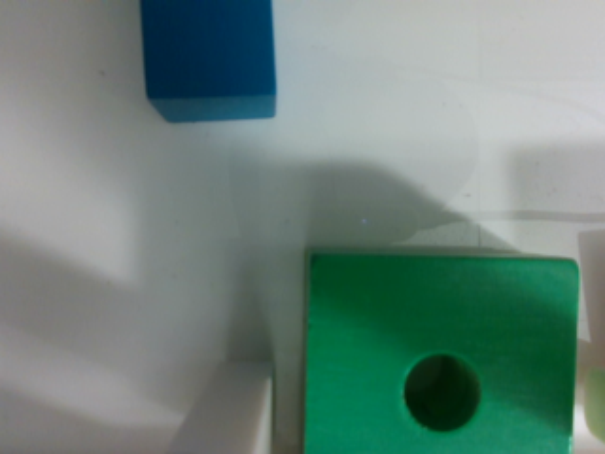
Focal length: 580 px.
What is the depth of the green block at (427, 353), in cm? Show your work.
Actual size: about 5.9 cm
Edges: (307, 351), (576, 356)
Size in pixels = sqrt((576 - 307)^2 + (356 - 351)^2) = 269 px
Depth = focal length * actual size / size in pixels = 580 * 5.9 / 269 = 12.7 cm
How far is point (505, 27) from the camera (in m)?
0.159
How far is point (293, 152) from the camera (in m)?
0.157
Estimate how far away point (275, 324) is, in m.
0.158
